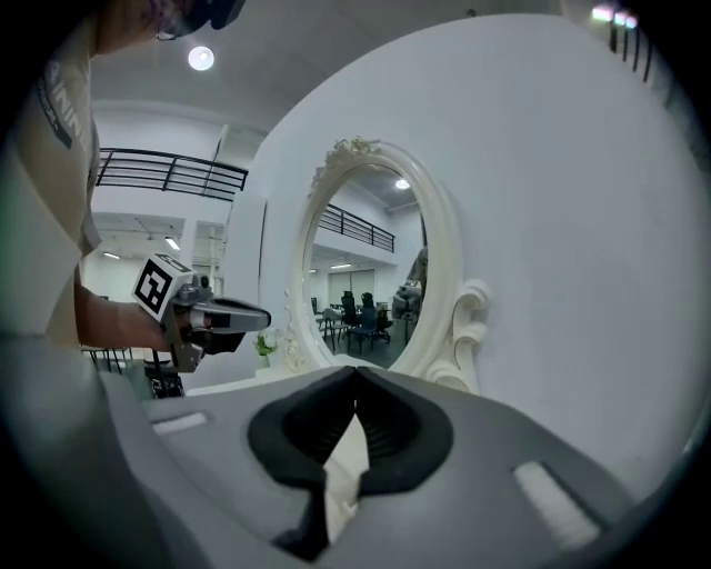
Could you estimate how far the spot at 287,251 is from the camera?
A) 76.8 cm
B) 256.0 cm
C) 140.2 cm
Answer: A
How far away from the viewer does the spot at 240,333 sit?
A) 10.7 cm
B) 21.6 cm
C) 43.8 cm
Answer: B
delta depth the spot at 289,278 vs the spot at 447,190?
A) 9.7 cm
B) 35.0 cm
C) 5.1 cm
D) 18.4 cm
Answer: B
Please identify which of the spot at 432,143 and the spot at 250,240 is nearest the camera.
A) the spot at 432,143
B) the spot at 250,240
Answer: A
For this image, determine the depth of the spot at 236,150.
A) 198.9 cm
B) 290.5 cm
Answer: B
